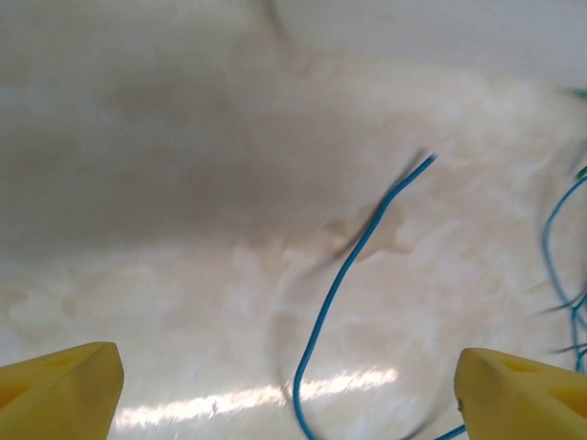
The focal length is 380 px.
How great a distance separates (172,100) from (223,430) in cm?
14.0

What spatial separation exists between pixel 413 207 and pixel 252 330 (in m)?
0.095

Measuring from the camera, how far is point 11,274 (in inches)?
5.31

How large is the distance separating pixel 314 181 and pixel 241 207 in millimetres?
34

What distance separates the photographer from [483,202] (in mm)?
195

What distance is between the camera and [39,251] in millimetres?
137

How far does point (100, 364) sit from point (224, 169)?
0.092m

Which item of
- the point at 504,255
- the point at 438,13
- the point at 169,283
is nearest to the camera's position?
the point at 169,283

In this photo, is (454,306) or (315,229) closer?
(315,229)

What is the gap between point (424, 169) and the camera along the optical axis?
18.2 centimetres

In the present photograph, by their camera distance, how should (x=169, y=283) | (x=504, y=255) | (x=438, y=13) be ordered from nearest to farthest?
1. (x=169, y=283)
2. (x=438, y=13)
3. (x=504, y=255)

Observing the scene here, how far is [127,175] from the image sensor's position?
14.5cm

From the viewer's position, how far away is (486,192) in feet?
0.640

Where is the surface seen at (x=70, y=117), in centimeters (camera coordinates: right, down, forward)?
(-8.3, -3.8, 13.9)

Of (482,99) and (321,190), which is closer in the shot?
(321,190)

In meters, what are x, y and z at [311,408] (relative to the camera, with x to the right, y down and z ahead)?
(0.008, 0.087, 0.171)

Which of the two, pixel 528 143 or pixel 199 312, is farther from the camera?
pixel 528 143

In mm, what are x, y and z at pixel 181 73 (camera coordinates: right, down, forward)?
(-45, -58, 150)

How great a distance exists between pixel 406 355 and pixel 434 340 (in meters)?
0.017

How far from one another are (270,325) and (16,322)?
9.7cm

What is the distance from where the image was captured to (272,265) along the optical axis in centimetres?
16.4

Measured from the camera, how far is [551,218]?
20.8 centimetres

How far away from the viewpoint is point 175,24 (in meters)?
0.148
